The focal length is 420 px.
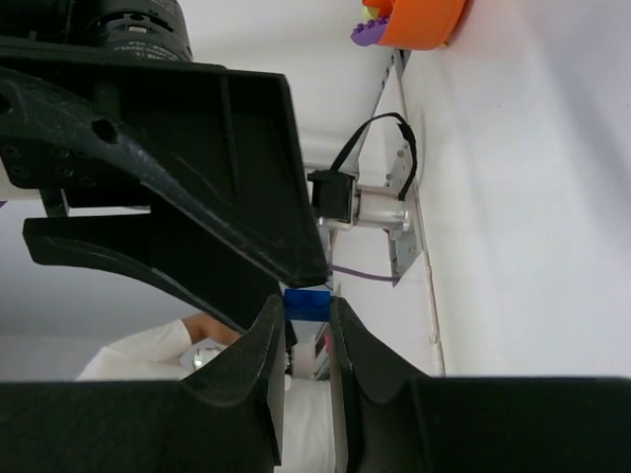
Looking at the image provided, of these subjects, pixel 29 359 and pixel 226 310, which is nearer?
pixel 226 310

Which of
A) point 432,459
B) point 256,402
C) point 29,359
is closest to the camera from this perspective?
point 432,459

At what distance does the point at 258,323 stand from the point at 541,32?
0.38 meters

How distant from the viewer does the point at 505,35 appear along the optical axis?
0.41 meters

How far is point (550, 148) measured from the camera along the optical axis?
333mm

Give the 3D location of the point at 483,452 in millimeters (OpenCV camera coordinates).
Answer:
(12, 16, 30)

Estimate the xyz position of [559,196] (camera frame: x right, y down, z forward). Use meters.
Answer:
(0.188, -0.031, 0.318)

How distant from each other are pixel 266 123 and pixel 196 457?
0.14 meters

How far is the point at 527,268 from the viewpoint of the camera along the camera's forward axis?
0.35 metres

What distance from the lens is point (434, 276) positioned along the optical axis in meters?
0.53

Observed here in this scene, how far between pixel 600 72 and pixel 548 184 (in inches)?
3.38

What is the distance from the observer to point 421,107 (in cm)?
63.3

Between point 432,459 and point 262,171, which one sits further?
point 262,171

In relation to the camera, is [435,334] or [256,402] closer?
[256,402]

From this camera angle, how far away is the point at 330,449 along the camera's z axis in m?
1.05

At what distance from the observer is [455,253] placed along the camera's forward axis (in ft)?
1.58

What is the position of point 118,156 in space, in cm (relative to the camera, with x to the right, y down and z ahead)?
(-6.4, -2.6, 13.4)

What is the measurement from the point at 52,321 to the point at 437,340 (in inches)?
84.57

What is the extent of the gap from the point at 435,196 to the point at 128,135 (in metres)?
0.48

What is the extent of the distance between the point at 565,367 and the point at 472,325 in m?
0.14

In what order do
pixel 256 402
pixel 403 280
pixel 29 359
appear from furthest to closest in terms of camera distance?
pixel 29 359 → pixel 403 280 → pixel 256 402

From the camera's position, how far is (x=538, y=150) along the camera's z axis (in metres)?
0.35

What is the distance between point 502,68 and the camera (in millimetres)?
415
